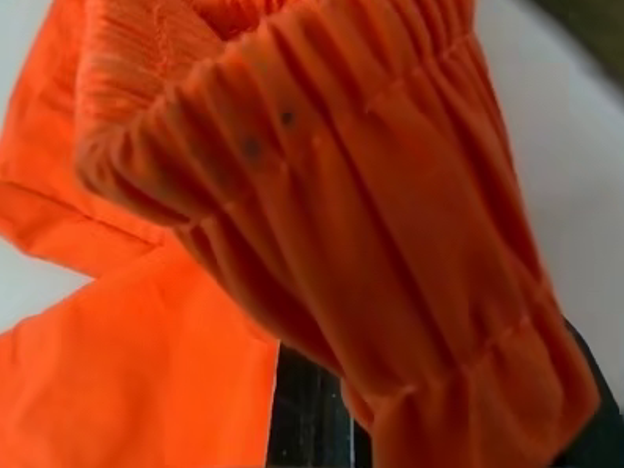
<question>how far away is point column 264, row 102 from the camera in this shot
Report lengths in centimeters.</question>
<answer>about 8.3 centimeters</answer>
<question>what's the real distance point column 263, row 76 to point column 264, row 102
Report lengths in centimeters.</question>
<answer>about 0.4 centimeters</answer>
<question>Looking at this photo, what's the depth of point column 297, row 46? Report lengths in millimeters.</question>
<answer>about 81 millimeters</answer>
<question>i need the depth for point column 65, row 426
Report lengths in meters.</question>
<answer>about 0.275 meters</answer>
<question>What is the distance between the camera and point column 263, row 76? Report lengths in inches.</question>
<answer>about 3.2 inches</answer>
